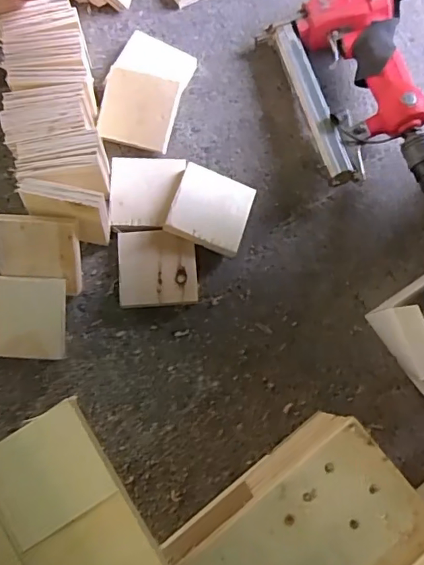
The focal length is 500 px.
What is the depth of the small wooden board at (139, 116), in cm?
50.4
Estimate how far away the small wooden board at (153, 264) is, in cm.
48.5
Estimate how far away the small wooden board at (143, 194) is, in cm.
49.4
